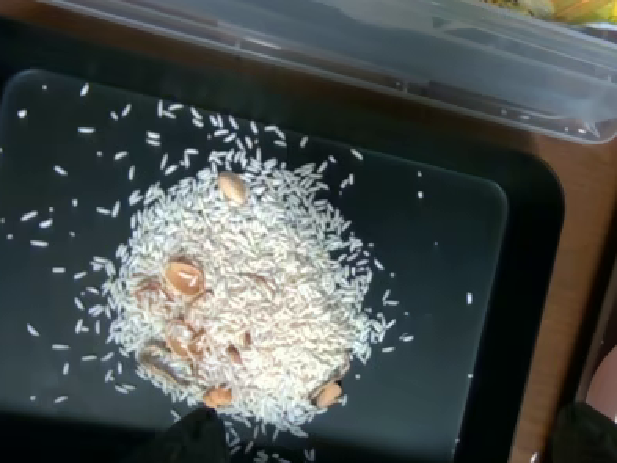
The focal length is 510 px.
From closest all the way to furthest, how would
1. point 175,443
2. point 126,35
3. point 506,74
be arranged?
point 175,443
point 506,74
point 126,35

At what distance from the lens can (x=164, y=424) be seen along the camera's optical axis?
0.849ft

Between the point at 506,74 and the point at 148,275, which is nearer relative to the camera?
the point at 506,74

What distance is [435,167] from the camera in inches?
10.25

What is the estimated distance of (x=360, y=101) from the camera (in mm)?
255

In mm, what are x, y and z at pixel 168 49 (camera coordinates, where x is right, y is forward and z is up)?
(-63, 251, 84)

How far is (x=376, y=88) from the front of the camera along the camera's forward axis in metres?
0.254

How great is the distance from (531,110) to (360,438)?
194 mm

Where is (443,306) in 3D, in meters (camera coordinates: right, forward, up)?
(0.072, 0.263, -0.040)

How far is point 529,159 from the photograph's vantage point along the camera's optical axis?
0.227m

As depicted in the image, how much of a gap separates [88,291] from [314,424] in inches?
5.01

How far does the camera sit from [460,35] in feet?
0.579

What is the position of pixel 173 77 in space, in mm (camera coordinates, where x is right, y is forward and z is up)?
(-59, 242, 69)

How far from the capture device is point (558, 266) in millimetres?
266

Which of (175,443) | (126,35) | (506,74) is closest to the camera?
(175,443)

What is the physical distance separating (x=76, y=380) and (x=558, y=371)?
9.84 inches

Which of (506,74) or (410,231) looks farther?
(410,231)

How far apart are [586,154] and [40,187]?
0.277 metres

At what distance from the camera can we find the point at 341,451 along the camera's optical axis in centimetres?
26.2

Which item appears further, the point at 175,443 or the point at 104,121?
the point at 104,121

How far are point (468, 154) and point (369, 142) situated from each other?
5.0 cm

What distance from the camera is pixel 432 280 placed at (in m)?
0.262

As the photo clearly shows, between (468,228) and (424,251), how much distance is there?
0.027 m
